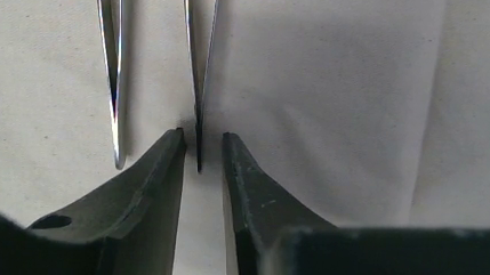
Operator: Tell me the sideways offset of the cloth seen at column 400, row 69 relative to the end effector. Give it in cm. No need to be exact.
Robot: 6 cm right
Operator: Would a move to the left bring the gripper in line with the thin steel tweezers seen at column 113, row 46? Answer yes or no.
Robot: Yes
Operator: If the gripper moves 3 cm in the direction it points, is it still short of the thin steel tweezers seen at column 113, row 46, or not? Answer yes or no.
Robot: No
